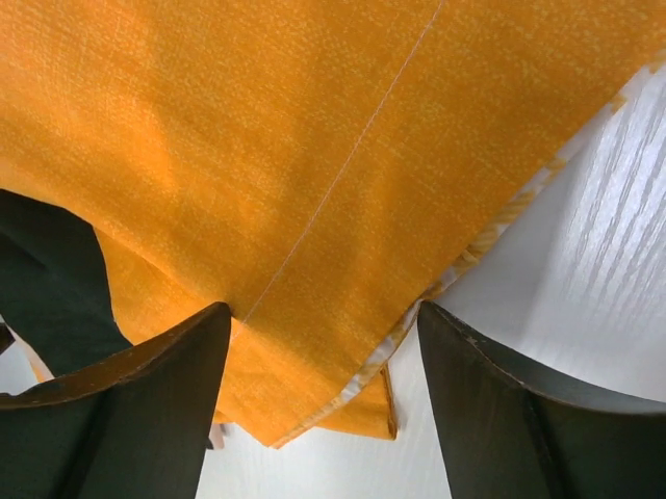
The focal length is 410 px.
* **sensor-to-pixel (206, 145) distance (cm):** 14
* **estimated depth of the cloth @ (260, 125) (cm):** 13
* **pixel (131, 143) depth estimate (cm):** 15
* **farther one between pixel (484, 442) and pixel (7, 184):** pixel (7, 184)
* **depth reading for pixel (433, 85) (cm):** 11
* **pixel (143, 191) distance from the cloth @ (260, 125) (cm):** 6
